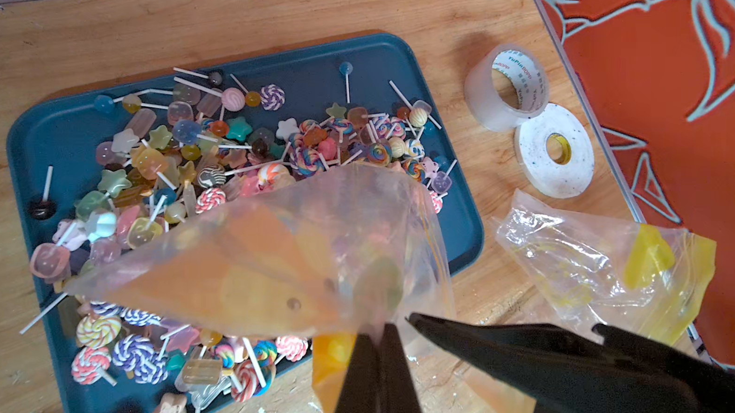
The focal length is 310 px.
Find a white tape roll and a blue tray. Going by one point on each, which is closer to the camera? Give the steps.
White tape roll: at (509, 58), depth ≈ 40.1 cm
Blue tray: at (55, 136), depth ≈ 26.8 cm
Comparison: 26.8 < 40.1
Answer: blue tray
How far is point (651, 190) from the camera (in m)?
0.489
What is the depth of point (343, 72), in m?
0.354
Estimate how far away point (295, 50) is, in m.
0.341
